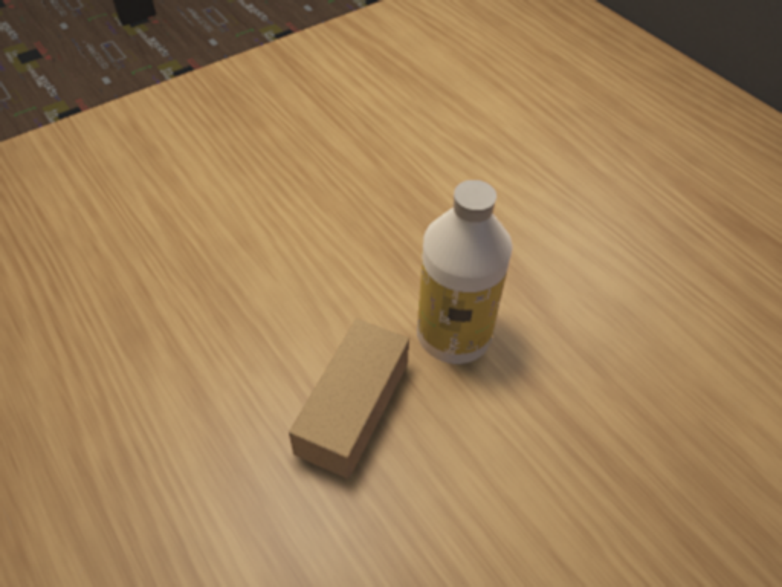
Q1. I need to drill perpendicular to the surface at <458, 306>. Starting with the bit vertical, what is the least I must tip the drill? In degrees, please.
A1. 90

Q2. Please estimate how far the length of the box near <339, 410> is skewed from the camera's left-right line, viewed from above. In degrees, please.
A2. 66

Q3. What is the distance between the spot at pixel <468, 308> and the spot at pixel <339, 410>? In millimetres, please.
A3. 127

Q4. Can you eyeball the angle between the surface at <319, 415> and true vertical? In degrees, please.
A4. 90

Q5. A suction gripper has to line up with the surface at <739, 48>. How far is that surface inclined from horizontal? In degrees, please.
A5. 90

